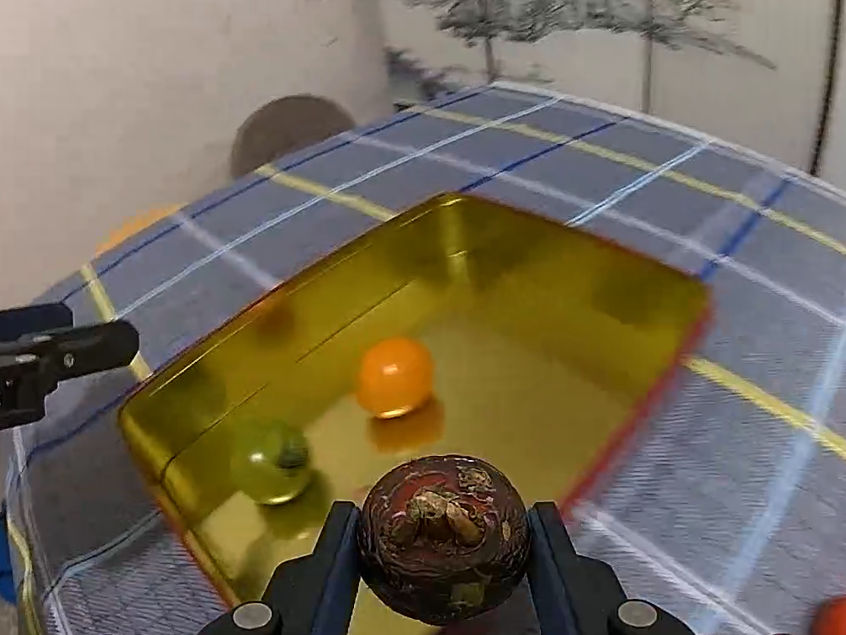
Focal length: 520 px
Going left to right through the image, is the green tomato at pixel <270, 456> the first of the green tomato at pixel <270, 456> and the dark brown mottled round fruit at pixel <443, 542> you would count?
yes
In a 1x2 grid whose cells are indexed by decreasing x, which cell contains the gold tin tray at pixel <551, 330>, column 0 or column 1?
column 0
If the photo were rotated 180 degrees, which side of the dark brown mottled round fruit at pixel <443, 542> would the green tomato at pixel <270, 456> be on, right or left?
right
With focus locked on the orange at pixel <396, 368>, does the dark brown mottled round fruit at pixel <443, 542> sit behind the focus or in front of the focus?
in front of the focus
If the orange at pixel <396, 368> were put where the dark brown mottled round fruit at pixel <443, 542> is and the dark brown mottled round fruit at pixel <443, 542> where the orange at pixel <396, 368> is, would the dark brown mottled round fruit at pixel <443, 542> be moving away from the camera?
yes
